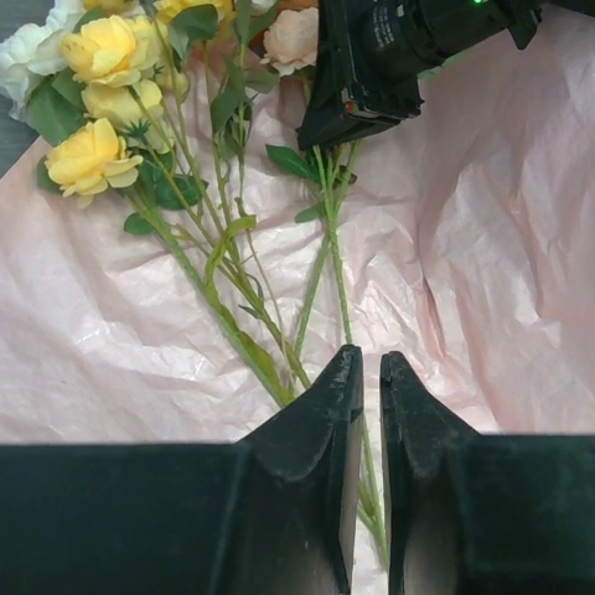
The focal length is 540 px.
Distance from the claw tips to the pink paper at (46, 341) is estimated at 0.29 m.
